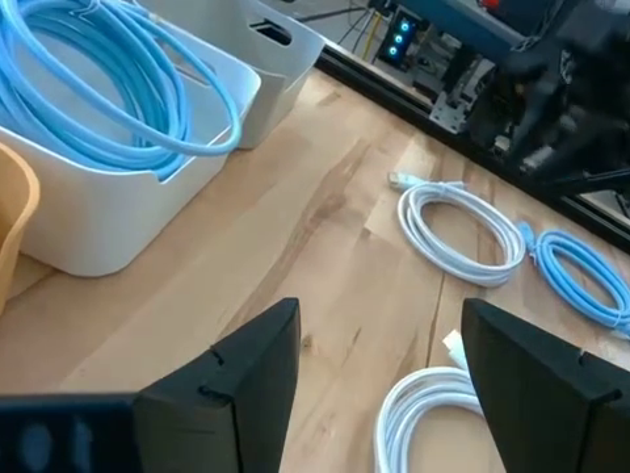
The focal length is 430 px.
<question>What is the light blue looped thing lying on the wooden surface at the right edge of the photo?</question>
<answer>A coiled cable</answer>
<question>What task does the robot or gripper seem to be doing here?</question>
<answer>It seems to be picking up items from the table and sorting them into bins.</answer>
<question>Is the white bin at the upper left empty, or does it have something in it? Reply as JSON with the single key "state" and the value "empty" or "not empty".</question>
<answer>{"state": "not empty"}</answer>
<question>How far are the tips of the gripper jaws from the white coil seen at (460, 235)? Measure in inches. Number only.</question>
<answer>14.2</answer>
